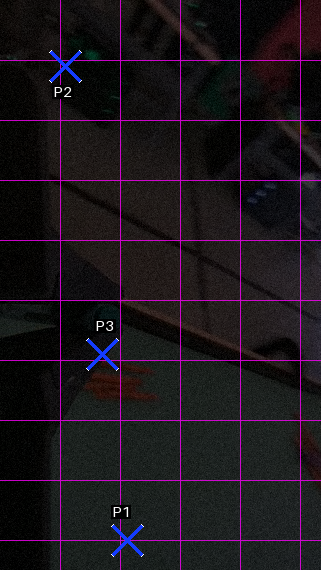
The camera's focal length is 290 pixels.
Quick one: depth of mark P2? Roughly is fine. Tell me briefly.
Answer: Approximately 2.0 m.
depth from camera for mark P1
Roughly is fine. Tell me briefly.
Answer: Somewhere near 0.3 m.
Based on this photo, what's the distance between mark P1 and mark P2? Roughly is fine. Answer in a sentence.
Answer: It comes to 2.5 m.
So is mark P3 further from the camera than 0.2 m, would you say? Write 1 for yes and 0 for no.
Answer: 0
